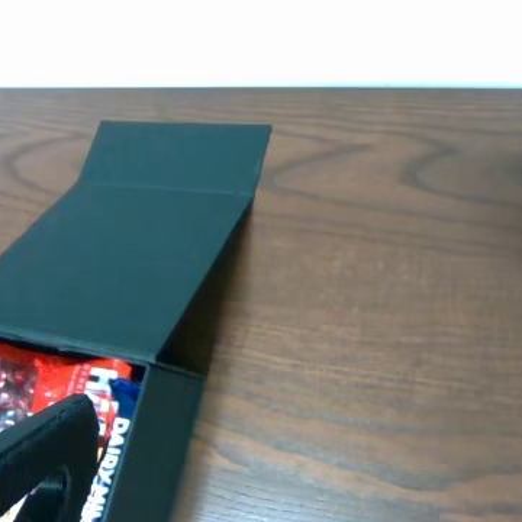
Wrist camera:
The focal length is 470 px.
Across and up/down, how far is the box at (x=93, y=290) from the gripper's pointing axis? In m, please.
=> The sideways and vertical offset from the gripper's axis to the box at (x=93, y=290) is 0.177 metres left and 0.103 metres down.
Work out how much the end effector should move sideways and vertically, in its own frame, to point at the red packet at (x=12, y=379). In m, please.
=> The sideways and vertical offset from the gripper's axis to the red packet at (x=12, y=379) is 0.237 metres left and 0.162 metres down.
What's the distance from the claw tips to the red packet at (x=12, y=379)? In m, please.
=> Measured from the fingertips, the red packet at (x=12, y=379) is 0.358 metres away.
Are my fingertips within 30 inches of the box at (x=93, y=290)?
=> Yes.
